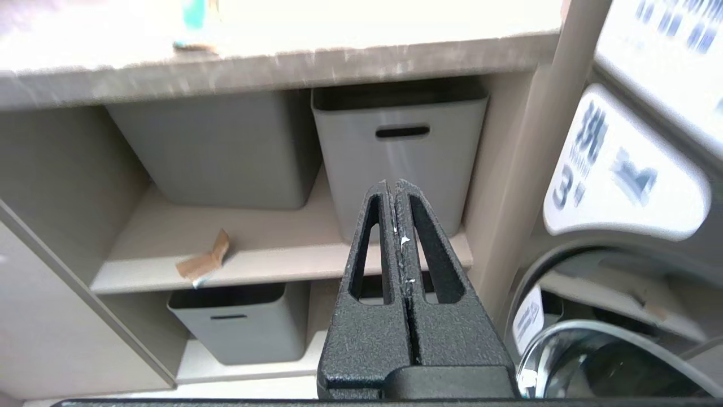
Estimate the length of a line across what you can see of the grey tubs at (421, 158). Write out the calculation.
Real size ≈ 23.4 cm
Edge pixels: (325, 166), (475, 154)
Size in the image = √((475 − 325)² + (166 − 154)²) = 150 px
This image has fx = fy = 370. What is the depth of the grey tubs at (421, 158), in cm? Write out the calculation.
Distance from the camera = focal length × real size / size in the image = 370 × 23.4 / 150 = 57.7 cm
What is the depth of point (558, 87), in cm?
38.9
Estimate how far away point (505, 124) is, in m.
0.475
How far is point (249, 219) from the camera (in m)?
0.788
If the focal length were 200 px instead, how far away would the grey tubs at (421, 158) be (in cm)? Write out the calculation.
Distance from the camera = focal length × real size / size in the image = 200 × 23.4 / 150 = 31.2 cm
